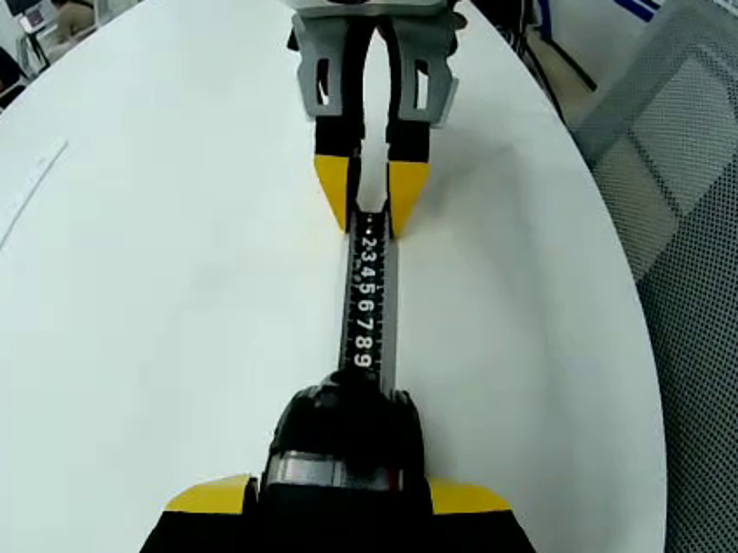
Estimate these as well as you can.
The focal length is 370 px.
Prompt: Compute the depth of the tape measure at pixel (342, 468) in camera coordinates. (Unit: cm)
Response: about 8 cm

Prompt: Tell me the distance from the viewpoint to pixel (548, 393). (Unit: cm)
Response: about 17 cm

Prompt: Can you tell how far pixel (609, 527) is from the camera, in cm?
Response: about 12 cm

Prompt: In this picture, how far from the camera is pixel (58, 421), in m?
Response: about 0.17 m

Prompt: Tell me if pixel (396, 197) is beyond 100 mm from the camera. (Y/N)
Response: Y

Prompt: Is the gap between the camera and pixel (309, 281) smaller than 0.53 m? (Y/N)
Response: Y

